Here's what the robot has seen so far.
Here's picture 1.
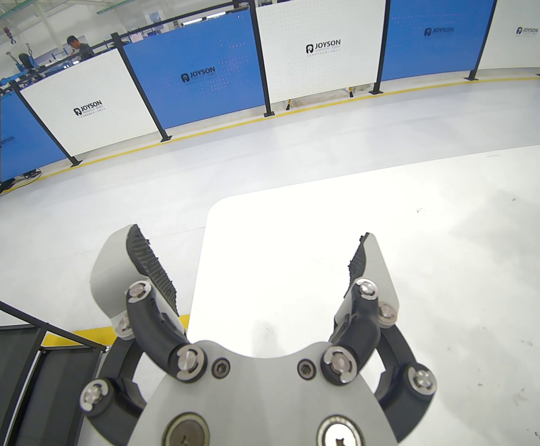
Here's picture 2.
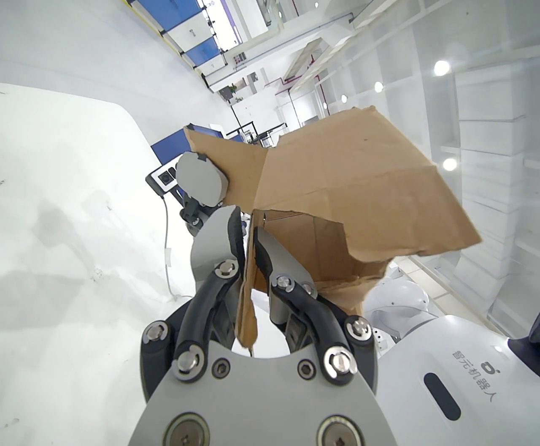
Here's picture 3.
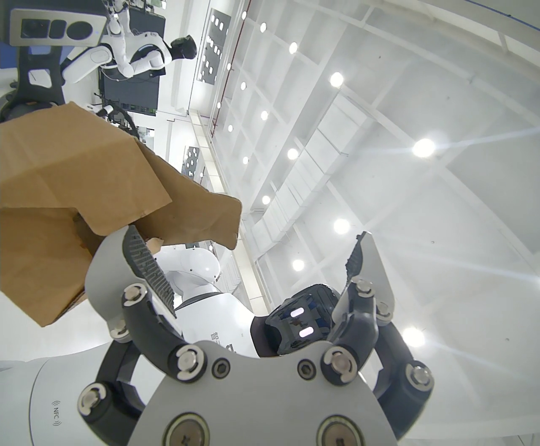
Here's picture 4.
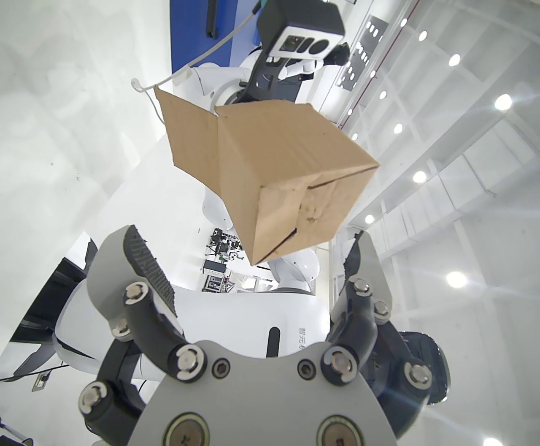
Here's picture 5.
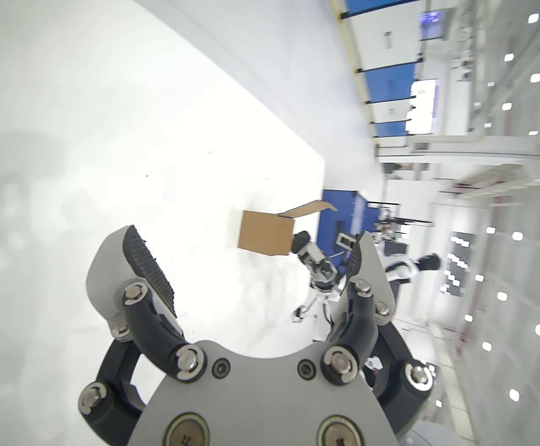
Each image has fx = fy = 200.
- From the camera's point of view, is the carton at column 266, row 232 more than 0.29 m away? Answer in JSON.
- {"result": true}
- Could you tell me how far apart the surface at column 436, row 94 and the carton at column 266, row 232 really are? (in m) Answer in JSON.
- {"result_m": 7.40}
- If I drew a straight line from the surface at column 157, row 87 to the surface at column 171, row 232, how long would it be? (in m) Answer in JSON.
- {"result_m": 0.19}
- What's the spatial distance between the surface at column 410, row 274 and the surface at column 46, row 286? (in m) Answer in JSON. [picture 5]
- {"result_m": 2.74}
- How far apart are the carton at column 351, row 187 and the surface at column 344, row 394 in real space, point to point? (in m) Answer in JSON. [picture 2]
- {"result_m": 0.07}
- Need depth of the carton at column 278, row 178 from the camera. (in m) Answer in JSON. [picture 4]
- {"result_m": 0.11}
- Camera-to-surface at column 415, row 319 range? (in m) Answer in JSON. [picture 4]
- {"result_m": 3.94}
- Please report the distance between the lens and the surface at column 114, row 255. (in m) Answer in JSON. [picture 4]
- {"result_m": 0.08}
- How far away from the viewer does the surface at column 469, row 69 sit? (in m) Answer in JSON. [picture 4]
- {"result_m": 3.23}
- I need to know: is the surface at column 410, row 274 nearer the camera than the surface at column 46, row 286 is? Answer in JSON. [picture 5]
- {"result": false}
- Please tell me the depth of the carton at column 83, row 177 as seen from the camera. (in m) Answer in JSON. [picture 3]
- {"result_m": 0.08}
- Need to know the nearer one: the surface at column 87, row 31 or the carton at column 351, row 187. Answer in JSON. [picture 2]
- {"result": "carton at column 351, row 187"}
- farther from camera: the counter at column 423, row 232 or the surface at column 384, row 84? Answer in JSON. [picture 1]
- {"result": "surface at column 384, row 84"}
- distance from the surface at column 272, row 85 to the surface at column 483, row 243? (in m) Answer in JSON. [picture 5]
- {"result_m": 7.24}
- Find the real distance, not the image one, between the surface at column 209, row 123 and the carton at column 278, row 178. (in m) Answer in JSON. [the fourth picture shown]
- {"result_m": 0.09}
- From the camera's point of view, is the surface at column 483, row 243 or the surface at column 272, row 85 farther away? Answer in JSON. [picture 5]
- {"result": "surface at column 483, row 243"}
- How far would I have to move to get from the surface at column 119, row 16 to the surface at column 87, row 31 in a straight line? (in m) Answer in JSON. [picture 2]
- {"result_m": 1.29}
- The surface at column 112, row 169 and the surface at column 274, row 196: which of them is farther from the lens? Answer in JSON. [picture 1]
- {"result": "surface at column 112, row 169"}
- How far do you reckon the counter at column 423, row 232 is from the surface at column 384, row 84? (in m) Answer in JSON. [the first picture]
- {"result_m": 3.37}
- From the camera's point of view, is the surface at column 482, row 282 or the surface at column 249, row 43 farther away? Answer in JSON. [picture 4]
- {"result": "surface at column 482, row 282"}
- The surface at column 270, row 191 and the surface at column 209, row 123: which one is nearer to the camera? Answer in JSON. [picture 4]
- {"result": "surface at column 270, row 191"}
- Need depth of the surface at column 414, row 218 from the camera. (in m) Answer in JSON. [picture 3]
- {"result_m": 3.37}
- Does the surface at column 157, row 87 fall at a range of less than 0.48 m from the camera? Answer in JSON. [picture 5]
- {"result": true}
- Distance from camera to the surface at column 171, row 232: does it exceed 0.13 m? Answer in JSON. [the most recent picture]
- {"result": true}
